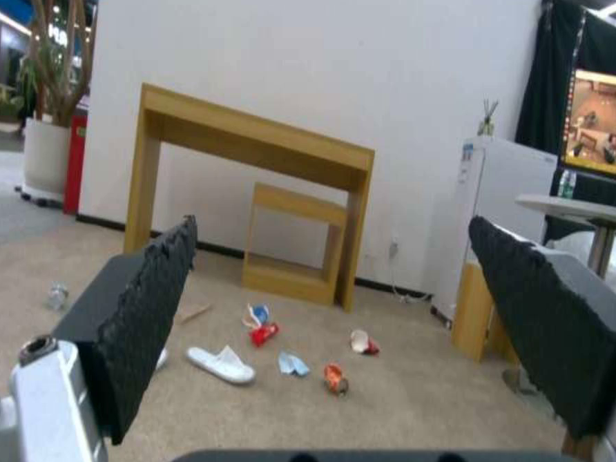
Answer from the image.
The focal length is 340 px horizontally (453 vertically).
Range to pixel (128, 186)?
Approx. 2.38 m.
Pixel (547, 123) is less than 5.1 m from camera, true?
Yes.
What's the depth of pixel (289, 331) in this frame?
Approx. 1.59 m.
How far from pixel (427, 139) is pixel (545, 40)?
Approx. 1.15 m.
